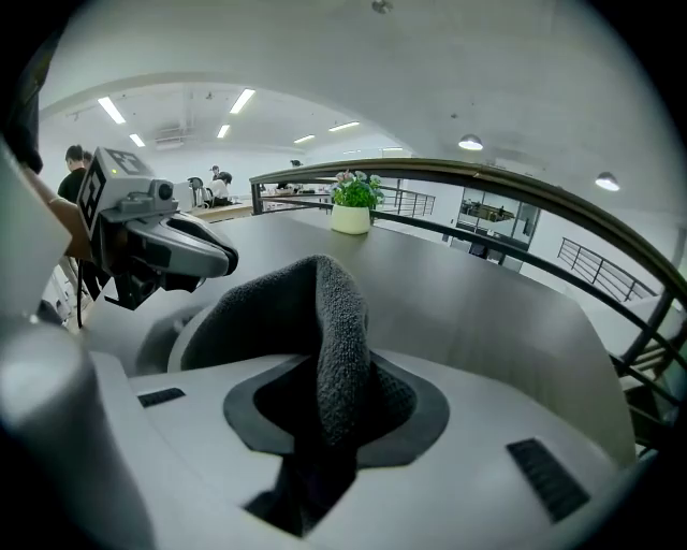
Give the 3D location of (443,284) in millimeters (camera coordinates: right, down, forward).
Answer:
(183, 25, 254)

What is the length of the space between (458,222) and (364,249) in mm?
7982

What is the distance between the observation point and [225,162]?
4.78 metres

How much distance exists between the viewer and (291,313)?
9.6cm

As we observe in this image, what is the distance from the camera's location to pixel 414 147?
3487 millimetres

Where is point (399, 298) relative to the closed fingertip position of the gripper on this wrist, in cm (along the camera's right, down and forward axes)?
(9.1, -1.3, 11.0)

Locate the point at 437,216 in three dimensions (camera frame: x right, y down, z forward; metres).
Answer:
(4.337, -2.348, 6.349)

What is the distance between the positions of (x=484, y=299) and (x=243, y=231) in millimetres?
660

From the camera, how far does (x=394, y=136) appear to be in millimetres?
2908

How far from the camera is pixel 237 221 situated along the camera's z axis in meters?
0.64

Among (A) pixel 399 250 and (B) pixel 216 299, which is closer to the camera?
(B) pixel 216 299

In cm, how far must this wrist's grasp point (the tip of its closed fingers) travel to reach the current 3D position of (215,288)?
21.6

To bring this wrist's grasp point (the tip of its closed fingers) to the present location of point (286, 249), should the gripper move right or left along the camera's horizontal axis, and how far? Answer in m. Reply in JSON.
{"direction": "left", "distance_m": 0.113}

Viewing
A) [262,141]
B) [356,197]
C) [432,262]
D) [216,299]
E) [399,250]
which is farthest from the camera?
[262,141]

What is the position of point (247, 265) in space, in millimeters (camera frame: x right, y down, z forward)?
(-171, -7, 280)

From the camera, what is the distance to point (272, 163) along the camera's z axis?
589.4 centimetres

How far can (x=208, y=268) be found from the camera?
0.11 m

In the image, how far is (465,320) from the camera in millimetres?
176

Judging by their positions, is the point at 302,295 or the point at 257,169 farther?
the point at 257,169

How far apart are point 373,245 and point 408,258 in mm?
97

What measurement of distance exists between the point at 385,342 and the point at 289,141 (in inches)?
307.30

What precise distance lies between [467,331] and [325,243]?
33.8 cm

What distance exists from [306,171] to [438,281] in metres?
1.02

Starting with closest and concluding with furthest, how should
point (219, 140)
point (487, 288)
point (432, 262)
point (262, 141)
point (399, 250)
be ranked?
point (487, 288)
point (432, 262)
point (399, 250)
point (219, 140)
point (262, 141)

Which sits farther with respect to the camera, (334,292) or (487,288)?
(487,288)

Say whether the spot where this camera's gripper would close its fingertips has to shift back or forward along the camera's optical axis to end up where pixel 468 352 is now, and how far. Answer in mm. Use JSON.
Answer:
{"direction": "forward", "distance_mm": 27}

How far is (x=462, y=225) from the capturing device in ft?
19.77
